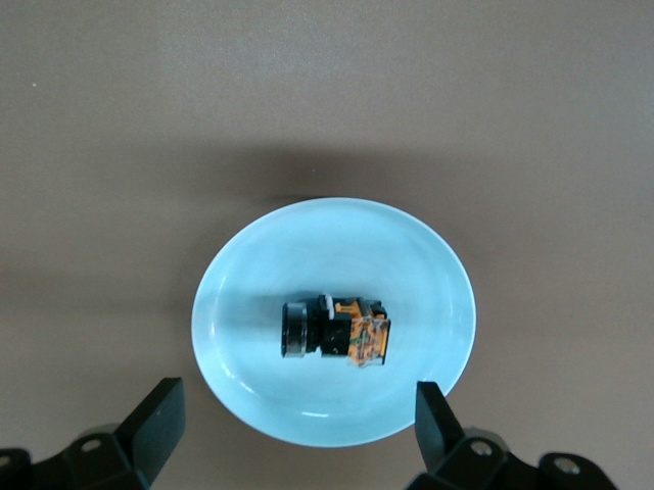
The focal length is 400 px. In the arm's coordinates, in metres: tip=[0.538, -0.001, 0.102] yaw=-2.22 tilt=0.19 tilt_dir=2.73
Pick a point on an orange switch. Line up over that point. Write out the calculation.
Orange switch: at (334, 332)
Spot straight below the gripper: (304, 290)
Offset right in the picture ≈ 0.018 m
Offset up in the picture ≈ -0.015 m
Picture right, in the arm's axes = (cos(yaw), sin(yaw)) = (cos(-2.22), sin(-2.22)) = (-0.605, -0.797)
Picture up, in the arm's axes = (-sin(yaw), cos(yaw)) = (0.797, -0.605)
Move = offset right × picture right + offset up × picture up = 0.018 × (-0.605, -0.797) + (-0.015) × (0.797, -0.605) = (-0.023, -0.005) m
Goal = tip + move = (0.538, -0.001) + (-0.023, -0.005) = (0.515, -0.006) m
Length of the move = √((-0.023)² + (-0.005)²) = 0.024 m
Lined up already (within 0.02 m)? 0.024 ≥ 0.02, so no
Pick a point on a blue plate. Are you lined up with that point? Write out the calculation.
Blue plate: at (255, 275)
Spot straight below the gripper: (304, 290)
Offset right in the picture ≈ -0.031 m
Offset up in the picture ≈ 0.013 m
Picture right, in the arm's axes = (cos(yaw), sin(yaw)) = (cos(-2.22), sin(-2.22)) = (-0.605, -0.797)
Picture up, in the arm's axes = (-sin(yaw), cos(yaw)) = (0.797, -0.605)
Move = offset right × picture right + offset up × picture up = -0.031 × (-0.605, -0.797) + 0.013 × (0.797, -0.605) = (0.029, 0.017) m
Goal = tip + move = (0.538, -0.001) + (0.029, 0.017) = (0.567, 0.016) m
Length of the move = √(0.029² + 0.017²) = 0.034 m
Lined up (within 0.02 m)? 0.034 ≥ 0.02, so no
